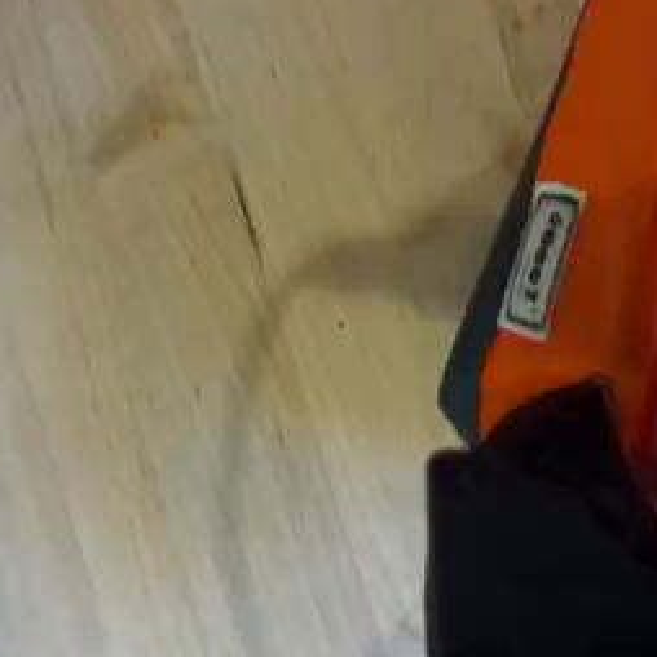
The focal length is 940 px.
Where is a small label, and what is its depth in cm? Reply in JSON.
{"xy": [549, 259], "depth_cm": 22.3}
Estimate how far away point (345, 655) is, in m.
0.291
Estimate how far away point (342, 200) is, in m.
0.288
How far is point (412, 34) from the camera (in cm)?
28.1
